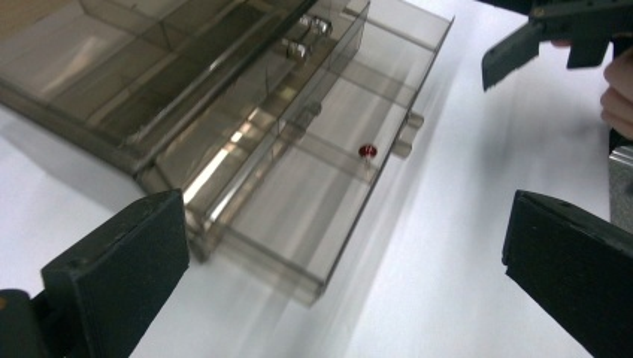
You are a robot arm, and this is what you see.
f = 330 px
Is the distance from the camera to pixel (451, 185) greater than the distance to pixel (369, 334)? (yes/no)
Yes
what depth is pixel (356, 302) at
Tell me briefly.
It's 19.3 centimetres away.
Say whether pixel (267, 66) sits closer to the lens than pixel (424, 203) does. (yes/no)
Yes
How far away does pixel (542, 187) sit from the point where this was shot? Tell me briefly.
24.5 centimetres.
